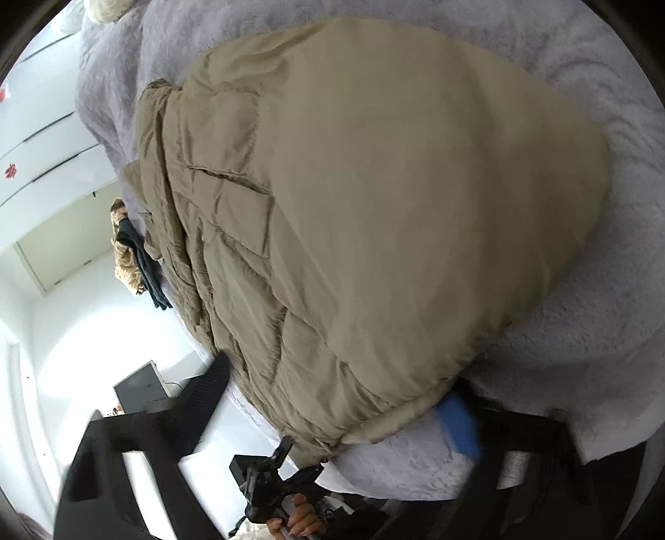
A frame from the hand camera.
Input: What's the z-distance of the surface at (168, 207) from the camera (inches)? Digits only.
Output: 9.6
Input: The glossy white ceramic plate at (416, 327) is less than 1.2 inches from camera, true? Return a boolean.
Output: no glossy white ceramic plate visible
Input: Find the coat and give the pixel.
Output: (394, 208)
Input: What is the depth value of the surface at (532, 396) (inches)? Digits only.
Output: 3.1
